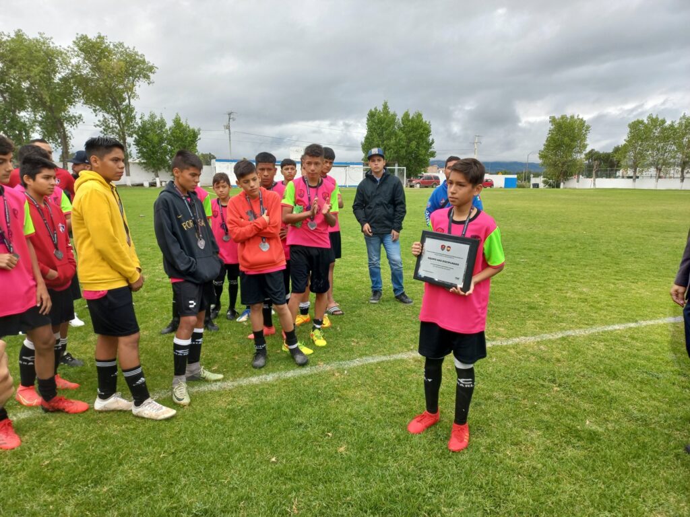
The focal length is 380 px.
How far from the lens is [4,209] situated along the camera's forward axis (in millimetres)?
2775

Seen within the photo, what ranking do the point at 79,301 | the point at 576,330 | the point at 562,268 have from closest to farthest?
the point at 576,330 < the point at 79,301 < the point at 562,268

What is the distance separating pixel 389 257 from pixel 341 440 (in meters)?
3.86

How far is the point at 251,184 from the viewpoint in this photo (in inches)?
156

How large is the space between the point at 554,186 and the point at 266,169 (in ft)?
260

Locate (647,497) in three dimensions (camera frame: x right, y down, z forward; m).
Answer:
(1.89, 1.50, 2.36)

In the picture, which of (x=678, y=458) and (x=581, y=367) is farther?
(x=581, y=367)

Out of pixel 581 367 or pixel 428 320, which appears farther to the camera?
pixel 581 367

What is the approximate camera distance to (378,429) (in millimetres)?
3023

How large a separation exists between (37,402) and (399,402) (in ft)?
10.6

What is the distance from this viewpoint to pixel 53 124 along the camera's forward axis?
45.4m

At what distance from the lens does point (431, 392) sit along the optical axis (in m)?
3.00

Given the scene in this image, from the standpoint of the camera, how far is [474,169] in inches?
105

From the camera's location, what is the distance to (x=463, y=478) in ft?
8.30

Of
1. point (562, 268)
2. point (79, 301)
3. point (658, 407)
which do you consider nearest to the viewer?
point (658, 407)

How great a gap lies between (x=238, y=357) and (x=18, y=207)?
98.7 inches

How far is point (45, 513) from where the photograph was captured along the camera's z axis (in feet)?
7.36

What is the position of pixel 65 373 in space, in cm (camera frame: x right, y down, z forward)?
(-297, 122, 400)

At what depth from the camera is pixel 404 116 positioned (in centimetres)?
6281

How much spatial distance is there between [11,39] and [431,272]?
56.5 m

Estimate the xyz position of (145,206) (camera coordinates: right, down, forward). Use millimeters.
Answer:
(-11723, -3075, 22234)

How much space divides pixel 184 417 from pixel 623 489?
325 cm

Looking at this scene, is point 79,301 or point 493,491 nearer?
point 493,491
